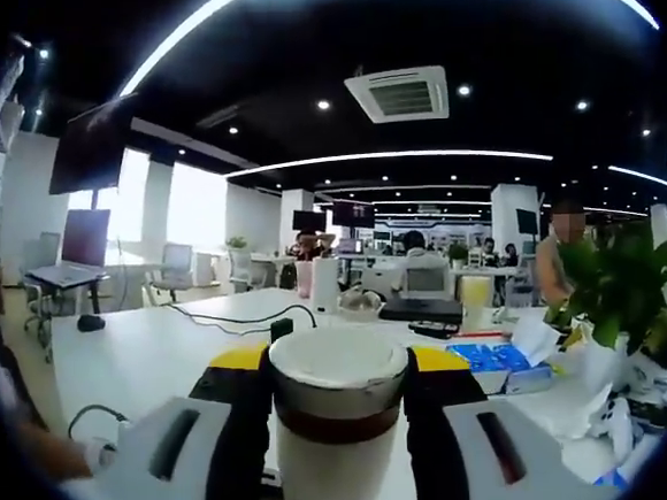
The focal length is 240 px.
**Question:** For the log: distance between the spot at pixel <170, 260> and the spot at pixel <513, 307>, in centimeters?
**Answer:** 347.7 cm

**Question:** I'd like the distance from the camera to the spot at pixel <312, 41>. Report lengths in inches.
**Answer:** 67.3 in

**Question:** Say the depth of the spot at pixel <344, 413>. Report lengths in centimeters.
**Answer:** 7.5 cm

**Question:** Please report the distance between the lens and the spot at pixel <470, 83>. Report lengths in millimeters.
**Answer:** 1937 mm

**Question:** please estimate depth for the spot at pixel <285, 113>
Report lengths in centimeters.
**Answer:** 315.1 cm

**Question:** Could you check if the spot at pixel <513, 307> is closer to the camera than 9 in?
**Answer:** No

